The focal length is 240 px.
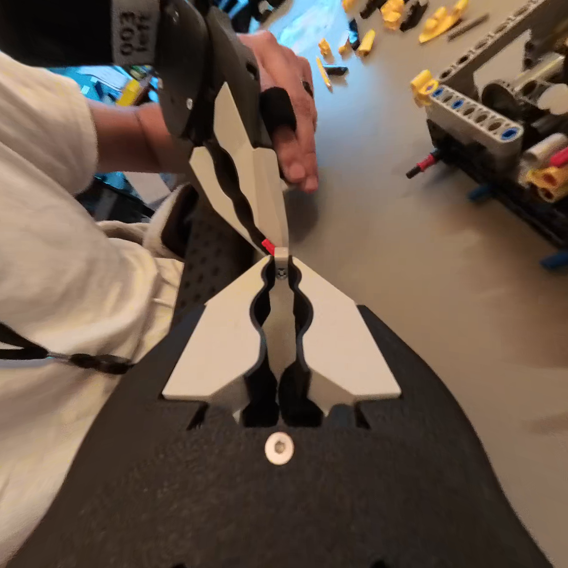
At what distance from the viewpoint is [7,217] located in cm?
20.8

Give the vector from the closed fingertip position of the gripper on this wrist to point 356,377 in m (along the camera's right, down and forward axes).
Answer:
(0.021, 0.042, -0.084)

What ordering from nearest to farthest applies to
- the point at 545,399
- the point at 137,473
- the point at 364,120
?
the point at 137,473
the point at 545,399
the point at 364,120

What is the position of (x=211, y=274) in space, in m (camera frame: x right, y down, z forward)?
(-0.070, -0.009, 0.230)

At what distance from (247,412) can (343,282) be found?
0.108 meters

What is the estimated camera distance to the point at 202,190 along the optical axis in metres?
0.179

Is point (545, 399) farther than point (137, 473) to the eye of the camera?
Yes

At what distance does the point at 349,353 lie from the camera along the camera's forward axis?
0.075 metres

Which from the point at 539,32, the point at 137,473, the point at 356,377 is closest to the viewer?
the point at 137,473

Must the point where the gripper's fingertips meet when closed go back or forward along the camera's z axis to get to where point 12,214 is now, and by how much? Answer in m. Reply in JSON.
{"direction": "forward", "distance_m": 0.059}

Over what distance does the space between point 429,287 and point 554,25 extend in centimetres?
13.3

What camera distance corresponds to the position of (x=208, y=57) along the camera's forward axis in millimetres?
134

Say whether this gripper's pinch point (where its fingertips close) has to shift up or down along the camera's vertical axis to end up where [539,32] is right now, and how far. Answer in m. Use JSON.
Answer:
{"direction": "up", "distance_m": 0.103}

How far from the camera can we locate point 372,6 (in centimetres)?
26.2

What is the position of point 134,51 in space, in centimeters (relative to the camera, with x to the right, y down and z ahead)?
(-9.2, -14.4, 14.7)

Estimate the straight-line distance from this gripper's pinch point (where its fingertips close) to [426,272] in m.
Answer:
0.083

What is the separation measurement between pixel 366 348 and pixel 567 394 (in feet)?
0.262

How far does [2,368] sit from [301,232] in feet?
0.845

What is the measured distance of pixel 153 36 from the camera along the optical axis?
0.149 m

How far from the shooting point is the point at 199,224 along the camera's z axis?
0.289 metres

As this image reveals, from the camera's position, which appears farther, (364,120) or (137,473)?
(364,120)

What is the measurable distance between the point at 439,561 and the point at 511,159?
132mm

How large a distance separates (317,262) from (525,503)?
14.8cm

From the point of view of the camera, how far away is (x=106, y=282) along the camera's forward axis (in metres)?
0.262

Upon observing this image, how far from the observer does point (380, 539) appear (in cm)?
3.9

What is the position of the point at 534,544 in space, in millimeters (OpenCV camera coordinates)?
(43, 45, 41)

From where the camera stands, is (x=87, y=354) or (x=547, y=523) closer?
(x=547, y=523)
